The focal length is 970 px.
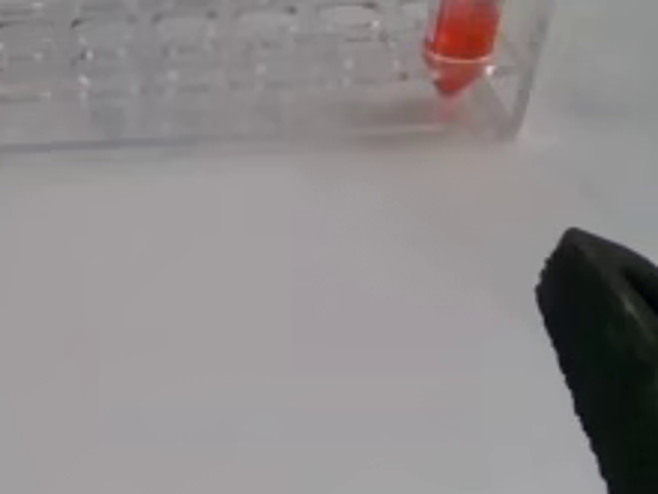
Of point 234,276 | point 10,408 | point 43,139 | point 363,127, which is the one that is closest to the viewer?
point 10,408

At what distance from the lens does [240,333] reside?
32.9 centimetres

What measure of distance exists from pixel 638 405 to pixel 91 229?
0.285 metres

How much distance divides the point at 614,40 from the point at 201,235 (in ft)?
0.834

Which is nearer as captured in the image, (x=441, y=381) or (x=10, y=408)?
(x=10, y=408)

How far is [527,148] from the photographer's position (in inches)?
17.24

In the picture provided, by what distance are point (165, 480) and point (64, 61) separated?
0.192 m

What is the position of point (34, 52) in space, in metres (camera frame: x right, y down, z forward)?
(-0.119, -0.080, 0.384)

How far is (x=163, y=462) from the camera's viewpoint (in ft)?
0.924

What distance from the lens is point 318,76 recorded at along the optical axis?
42.4 cm

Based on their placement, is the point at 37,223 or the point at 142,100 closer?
the point at 37,223

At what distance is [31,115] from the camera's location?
15.78 inches

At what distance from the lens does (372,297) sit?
1.153ft

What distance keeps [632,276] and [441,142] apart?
1.052 ft

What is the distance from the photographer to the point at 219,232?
37.3 cm

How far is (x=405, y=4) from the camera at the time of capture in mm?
415

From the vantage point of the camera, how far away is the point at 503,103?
1.441ft

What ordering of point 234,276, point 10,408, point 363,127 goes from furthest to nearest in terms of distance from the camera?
point 363,127 > point 234,276 > point 10,408

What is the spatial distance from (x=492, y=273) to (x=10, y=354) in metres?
0.173

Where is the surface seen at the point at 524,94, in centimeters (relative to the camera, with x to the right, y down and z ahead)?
(7.7, -6.2, 43.4)

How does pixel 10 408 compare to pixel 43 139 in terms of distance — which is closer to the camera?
pixel 10 408

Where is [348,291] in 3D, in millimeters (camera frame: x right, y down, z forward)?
(5, 16, 353)

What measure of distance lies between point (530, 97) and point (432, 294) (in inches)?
5.93
